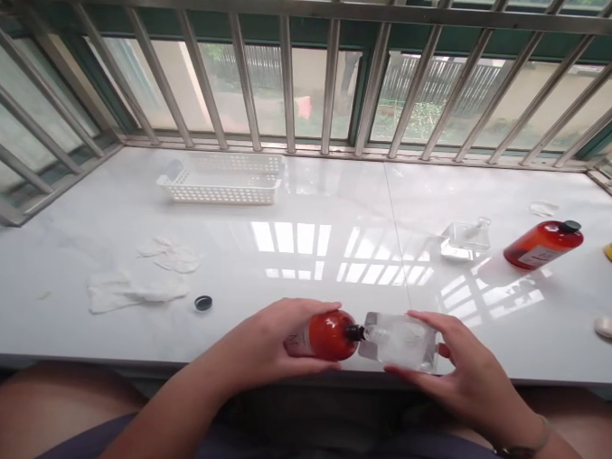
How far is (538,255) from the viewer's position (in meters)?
0.477

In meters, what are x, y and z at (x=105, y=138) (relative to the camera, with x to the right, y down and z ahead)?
(-0.574, -0.348, 0.826)

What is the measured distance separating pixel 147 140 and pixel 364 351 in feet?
2.977

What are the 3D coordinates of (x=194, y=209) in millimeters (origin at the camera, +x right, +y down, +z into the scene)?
(-273, -68, 713)

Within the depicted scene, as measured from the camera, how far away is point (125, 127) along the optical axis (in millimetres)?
859

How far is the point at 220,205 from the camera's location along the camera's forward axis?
0.667m

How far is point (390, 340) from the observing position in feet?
1.057

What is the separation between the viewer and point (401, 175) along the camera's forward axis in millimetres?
786

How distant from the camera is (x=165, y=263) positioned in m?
0.549

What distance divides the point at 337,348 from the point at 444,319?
13.2 cm

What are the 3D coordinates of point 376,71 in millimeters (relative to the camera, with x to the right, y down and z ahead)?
(154, -455, 564)

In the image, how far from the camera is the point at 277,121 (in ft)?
12.912

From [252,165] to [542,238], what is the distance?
65.0 centimetres

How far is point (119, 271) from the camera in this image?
1.757ft

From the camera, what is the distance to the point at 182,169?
27.45 inches
